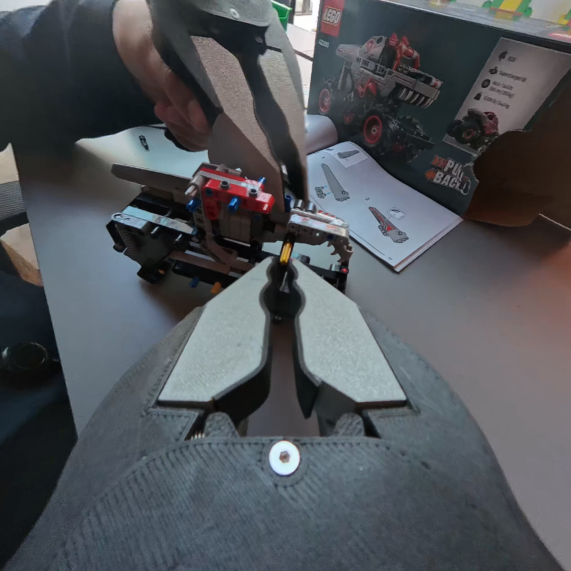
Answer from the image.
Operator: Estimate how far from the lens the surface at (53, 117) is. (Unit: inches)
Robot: Estimated at 9.8 inches.
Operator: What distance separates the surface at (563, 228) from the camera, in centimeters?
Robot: The camera is 28.6 centimeters from the surface at (563, 228).
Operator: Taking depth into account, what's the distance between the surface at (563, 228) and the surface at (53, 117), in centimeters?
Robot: Best guess: 55.2 centimeters.
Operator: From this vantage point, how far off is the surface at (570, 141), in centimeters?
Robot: 22.9 centimeters from the camera.
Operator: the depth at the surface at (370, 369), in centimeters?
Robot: Close to 7.3 centimeters.
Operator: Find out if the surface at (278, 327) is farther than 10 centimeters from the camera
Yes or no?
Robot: Yes.
